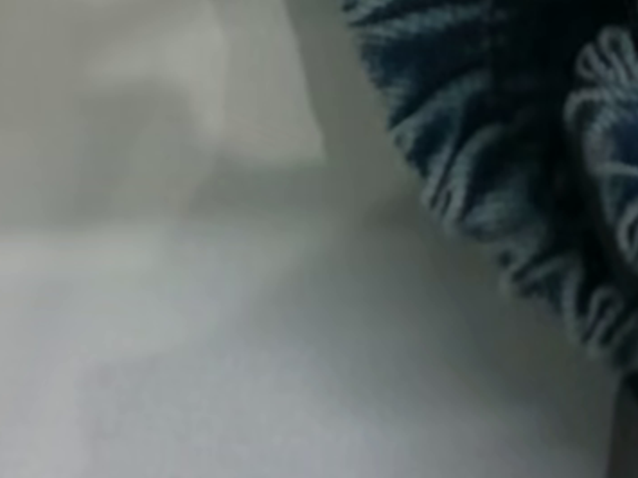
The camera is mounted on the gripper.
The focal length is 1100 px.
What's the range from the camera to the point at 92,135 in meters? Digits only.

0.152

How much is the distance from the point at 51,457 to the point at 92,135 in meters? Digits only.

0.049

For my depth test, please say which of the point at 426,27 and the point at 51,457 is the farther object.

point at 51,457

Is the point at 541,49 nearer to the camera than the point at 175,81, or the other way round?

point at 541,49

Measure the point at 175,81 to the point at 426,27, straight line. Report lengths in meters. Digits only.

0.040

I need the actual distance from the point at 119,90 to the point at 0,462, not the on-screen one. Report lengths in meters. Digits only.

0.057

How far is the point at 119,90 from me, looking through this camera in meters? Digits only.

0.151

Estimate the distance from the camera to the point at 0,462. Report lengths in meters. Digits only.

0.161

